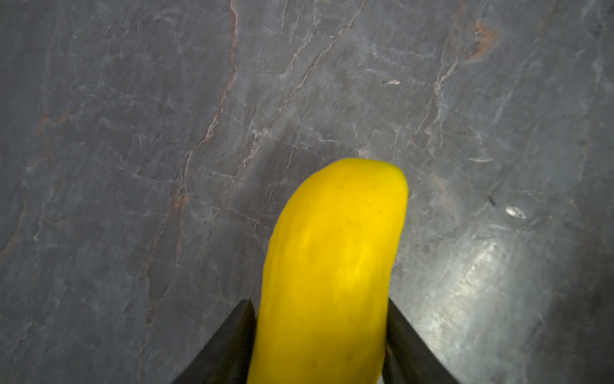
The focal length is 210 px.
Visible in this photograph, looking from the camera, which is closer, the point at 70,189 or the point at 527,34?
the point at 527,34

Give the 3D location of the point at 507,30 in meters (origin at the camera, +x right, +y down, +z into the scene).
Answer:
(0.100, -0.075, 0.108)

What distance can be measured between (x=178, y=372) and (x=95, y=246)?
0.281ft

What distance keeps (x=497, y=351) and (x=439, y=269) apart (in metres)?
0.047

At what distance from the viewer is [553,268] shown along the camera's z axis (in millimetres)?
106

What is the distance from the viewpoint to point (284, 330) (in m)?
0.071

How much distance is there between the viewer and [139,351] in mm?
127

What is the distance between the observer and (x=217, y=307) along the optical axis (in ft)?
0.402

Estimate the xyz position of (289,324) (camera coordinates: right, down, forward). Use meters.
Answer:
(-0.006, 0.042, 0.071)

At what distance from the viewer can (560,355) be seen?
0.346 feet

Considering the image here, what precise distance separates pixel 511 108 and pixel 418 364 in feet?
0.392

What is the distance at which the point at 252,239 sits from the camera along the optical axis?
121 mm

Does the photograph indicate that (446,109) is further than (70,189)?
No

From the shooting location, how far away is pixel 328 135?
0.382 feet

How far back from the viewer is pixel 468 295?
110 mm

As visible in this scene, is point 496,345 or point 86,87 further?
point 86,87

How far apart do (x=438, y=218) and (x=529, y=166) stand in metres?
0.050

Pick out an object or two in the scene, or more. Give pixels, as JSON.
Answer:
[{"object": "yellow fruit", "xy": [334, 266]}]
